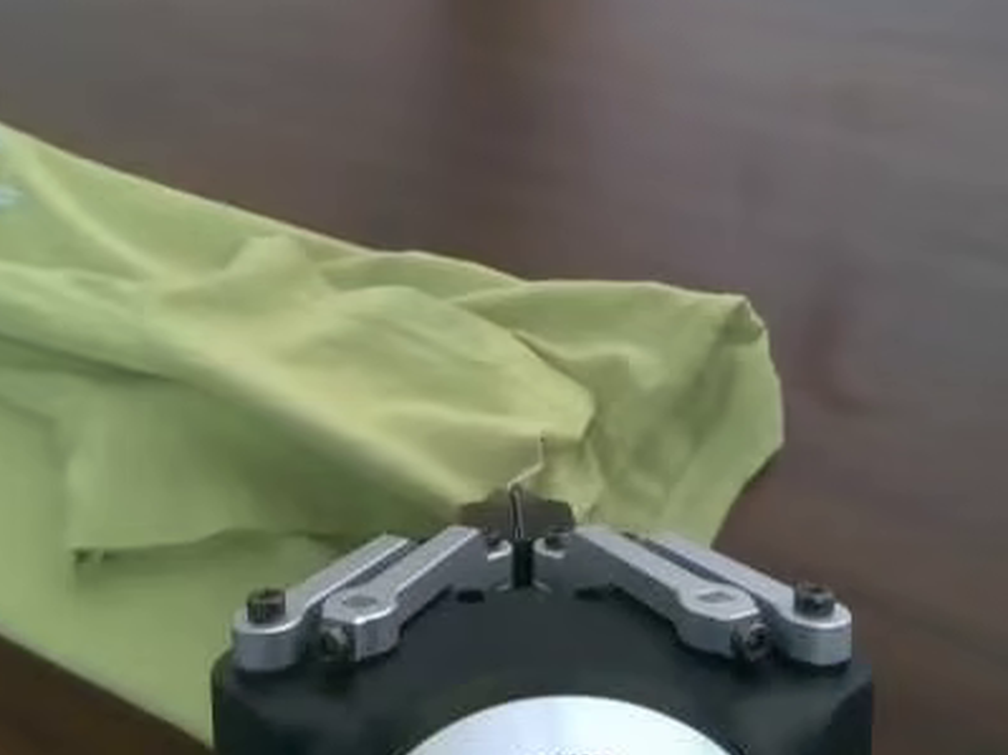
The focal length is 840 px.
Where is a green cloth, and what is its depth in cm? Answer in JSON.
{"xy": [21, 362], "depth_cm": 31.3}
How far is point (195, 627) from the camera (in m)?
0.277
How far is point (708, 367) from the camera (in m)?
0.303
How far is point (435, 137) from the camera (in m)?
0.412
